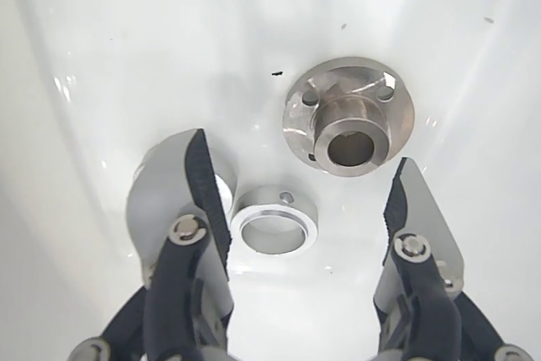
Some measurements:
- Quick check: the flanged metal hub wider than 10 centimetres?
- No
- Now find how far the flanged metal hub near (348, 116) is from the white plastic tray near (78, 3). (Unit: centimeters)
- ~10.8 centimetres
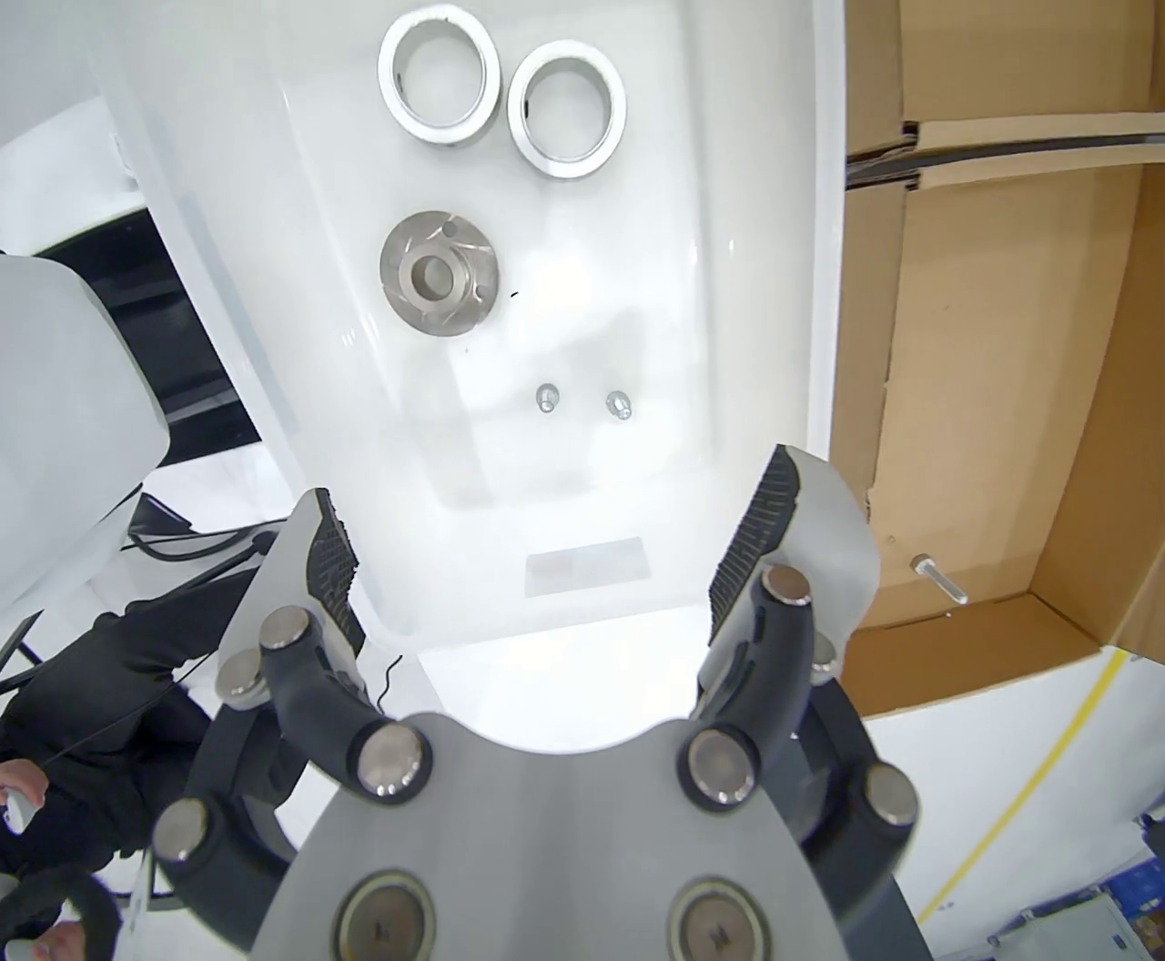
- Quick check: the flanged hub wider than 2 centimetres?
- Yes
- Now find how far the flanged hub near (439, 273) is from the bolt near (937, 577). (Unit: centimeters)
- ~36.8 centimetres
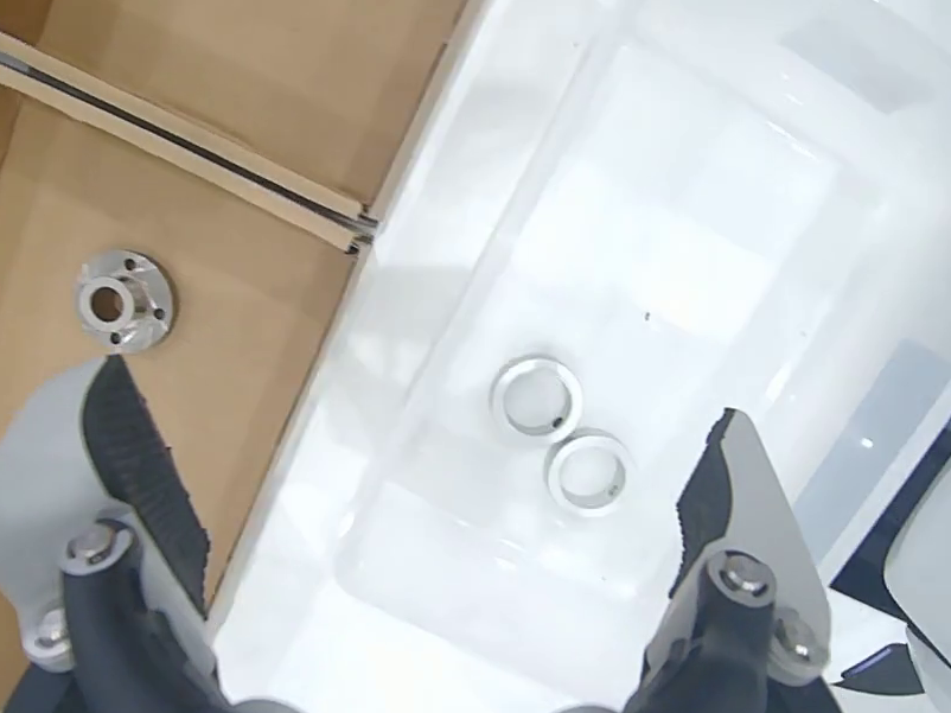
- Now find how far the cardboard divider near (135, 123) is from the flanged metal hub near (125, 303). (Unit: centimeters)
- ~9.5 centimetres
